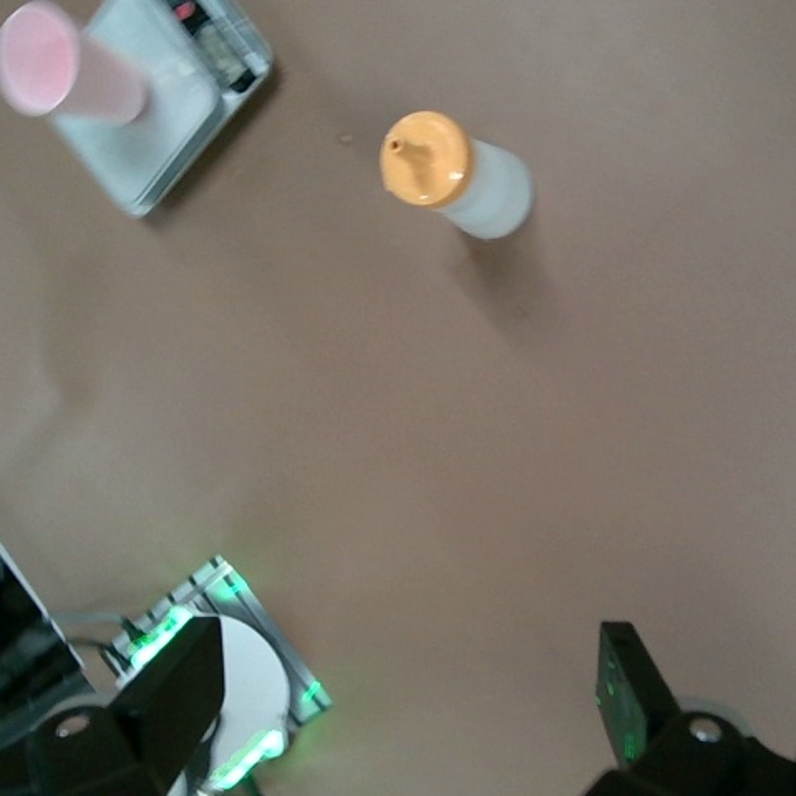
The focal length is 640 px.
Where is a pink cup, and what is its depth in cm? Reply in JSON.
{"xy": [38, 63], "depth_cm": 49.8}
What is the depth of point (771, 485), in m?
0.494
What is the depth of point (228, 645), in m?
0.634
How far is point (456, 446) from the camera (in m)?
0.567
